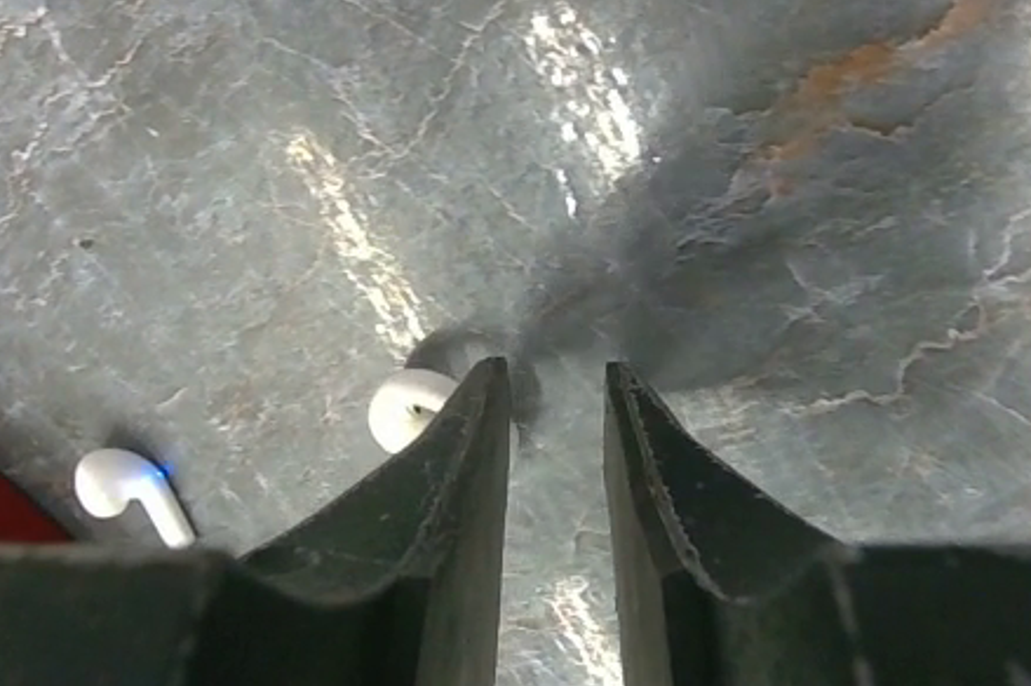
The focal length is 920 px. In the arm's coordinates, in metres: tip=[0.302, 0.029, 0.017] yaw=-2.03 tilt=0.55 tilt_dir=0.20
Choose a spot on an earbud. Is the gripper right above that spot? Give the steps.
Earbud: pixel (111, 478)
Going straight down, the gripper lands at: (573, 359)
Offset right in the picture ≈ -0.106 m
Offset up in the picture ≈ -0.048 m
Picture right, in the arm's axes = (cos(yaw), sin(yaw)) = (cos(-2.03), sin(-2.03)) = (-0.443, -0.896)
Picture up, in the arm's axes = (-sin(yaw), cos(yaw)) = (0.896, -0.443)
Move = offset right × picture right + offset up × picture up = -0.106 × (-0.443, -0.896) + (-0.048) × (0.896, -0.443) = (0.004, 0.116) m
New position = tip + move = (0.302, 0.029) + (0.004, 0.116) = (0.306, 0.145) m
Length of the move = √(0.004² + 0.116²) = 0.116 m
Lined up (within 0.02 m)? 0.116 ≥ 0.02, so no
